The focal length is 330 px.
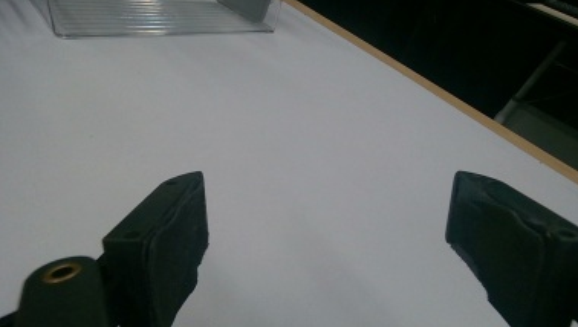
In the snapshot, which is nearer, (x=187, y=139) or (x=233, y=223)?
(x=233, y=223)

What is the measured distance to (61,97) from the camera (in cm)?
23.8

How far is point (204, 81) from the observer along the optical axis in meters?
0.305

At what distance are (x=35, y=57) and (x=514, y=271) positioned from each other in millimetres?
332

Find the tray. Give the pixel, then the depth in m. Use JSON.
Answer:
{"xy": [150, 16], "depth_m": 0.370}

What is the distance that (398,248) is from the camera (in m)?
0.217

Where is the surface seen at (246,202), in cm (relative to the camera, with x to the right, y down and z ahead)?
(-2.7, 2.5, 21.2)

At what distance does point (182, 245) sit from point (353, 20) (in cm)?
166.0

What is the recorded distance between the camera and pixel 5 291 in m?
0.140

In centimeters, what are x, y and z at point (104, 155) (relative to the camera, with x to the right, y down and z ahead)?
(-11.5, -0.5, 21.0)

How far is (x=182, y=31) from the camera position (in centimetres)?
36.5

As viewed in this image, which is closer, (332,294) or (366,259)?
(332,294)

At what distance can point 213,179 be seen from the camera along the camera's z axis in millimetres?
219

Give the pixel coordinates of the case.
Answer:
(250, 0)

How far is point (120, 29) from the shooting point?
328mm

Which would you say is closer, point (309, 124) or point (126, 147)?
point (126, 147)

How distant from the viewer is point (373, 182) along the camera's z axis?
10.33 inches

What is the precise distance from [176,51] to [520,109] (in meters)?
1.638
